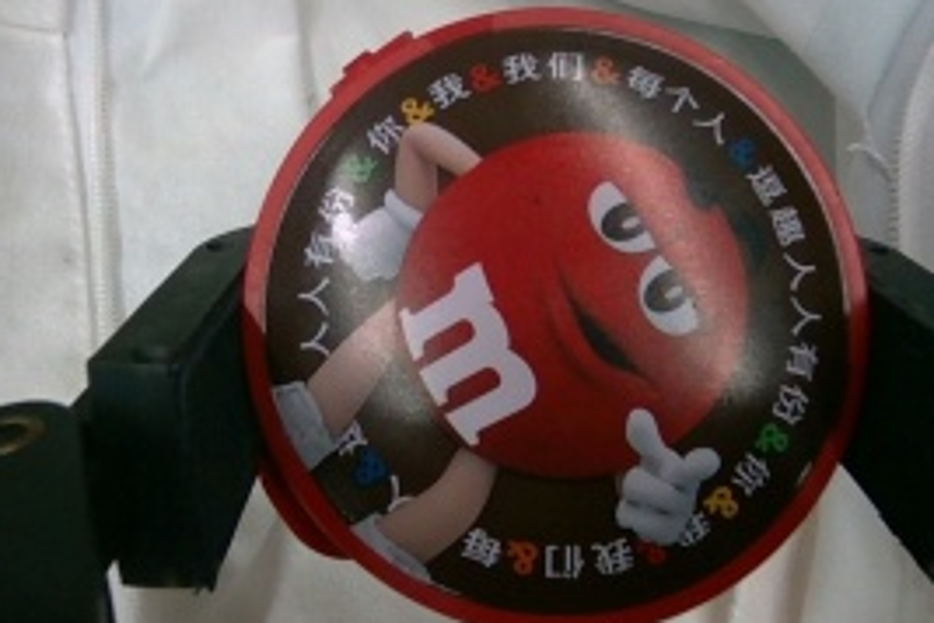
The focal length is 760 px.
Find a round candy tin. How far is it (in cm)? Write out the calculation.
Pixel: (557, 285)
Opposite edges: (250, 322), (865, 322)
Apparent size = 865 − 250 = 615 px
Actual size ≈ 5.8 cm
Distance from the camera = focal length × actual size / apparent size = 760 × 5.8 / 615 = 7.2 cm
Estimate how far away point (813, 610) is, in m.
0.140
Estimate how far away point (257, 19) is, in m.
0.198
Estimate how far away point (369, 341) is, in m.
0.070
